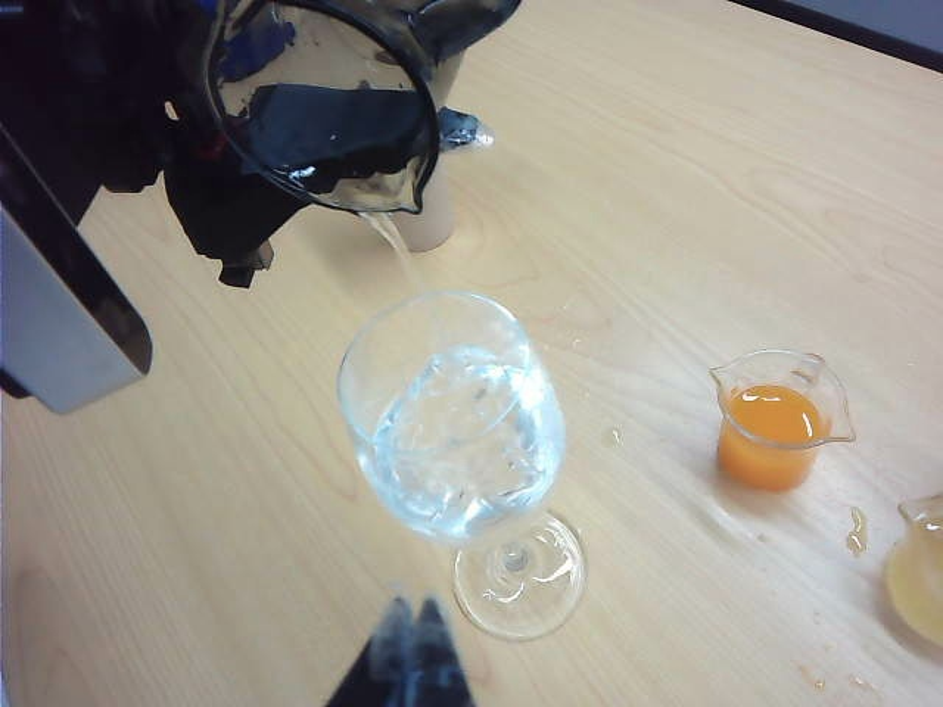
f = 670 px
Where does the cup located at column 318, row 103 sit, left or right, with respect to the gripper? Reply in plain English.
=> The lateral correction needed for the cup located at column 318, row 103 is to the left.
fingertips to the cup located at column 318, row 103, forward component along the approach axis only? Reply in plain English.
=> The remaining forward travel before the fingers are even with the cup located at column 318, row 103 is 13.1 cm.
